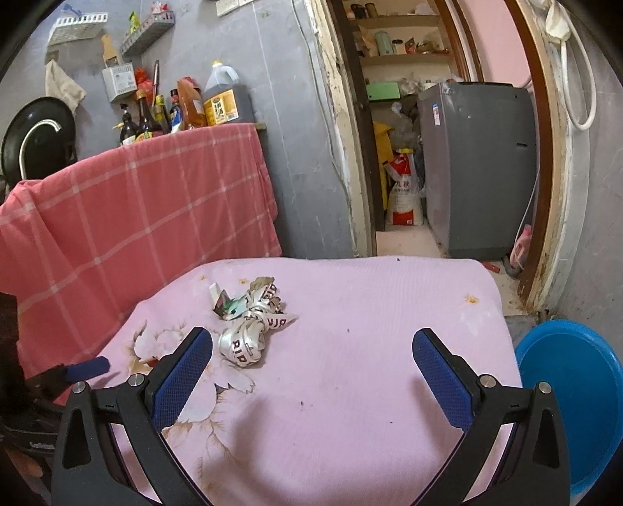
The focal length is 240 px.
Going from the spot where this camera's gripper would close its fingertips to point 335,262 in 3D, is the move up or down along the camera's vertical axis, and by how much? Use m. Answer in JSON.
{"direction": "up", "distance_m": 0.033}

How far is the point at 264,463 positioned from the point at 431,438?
0.10 metres

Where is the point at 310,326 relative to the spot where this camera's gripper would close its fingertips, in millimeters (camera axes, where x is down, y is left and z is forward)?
(24, 0, 81)

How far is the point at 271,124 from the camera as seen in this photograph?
0.62 meters

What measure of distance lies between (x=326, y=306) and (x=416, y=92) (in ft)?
5.71

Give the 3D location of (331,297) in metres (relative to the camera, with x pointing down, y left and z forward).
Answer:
(0.039, -0.023, 0.243)

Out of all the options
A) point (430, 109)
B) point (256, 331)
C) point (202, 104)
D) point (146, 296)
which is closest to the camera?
point (256, 331)

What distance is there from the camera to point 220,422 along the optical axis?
0.13m

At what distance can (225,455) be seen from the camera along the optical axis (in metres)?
0.10

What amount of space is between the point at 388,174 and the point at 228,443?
1.59 meters

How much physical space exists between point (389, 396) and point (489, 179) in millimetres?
1060

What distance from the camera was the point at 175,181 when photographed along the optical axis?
359 mm

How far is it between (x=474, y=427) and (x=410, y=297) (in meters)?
0.18

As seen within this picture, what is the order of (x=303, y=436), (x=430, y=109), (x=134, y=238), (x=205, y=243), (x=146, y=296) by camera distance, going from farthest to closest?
(x=430, y=109) → (x=205, y=243) → (x=146, y=296) → (x=134, y=238) → (x=303, y=436)

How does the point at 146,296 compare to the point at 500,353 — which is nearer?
the point at 500,353

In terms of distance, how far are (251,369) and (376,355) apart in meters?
0.10

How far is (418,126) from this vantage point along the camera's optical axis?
1182 millimetres

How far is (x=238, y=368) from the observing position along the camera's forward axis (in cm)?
17.4

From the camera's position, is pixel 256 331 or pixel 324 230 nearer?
pixel 256 331

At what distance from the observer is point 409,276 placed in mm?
243

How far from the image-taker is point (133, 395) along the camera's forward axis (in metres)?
0.05

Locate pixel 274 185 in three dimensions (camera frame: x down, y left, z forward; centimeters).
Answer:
(-23.2, 10.8, 71.8)

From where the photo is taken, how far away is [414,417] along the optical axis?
0.370ft

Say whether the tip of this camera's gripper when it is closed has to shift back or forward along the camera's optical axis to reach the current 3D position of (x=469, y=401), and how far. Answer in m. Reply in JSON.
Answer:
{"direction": "back", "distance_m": 0.075}

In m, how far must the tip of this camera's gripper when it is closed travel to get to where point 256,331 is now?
0.08

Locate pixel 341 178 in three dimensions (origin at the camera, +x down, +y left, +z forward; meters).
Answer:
(-0.233, -0.091, 0.654)

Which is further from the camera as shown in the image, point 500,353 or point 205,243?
point 205,243
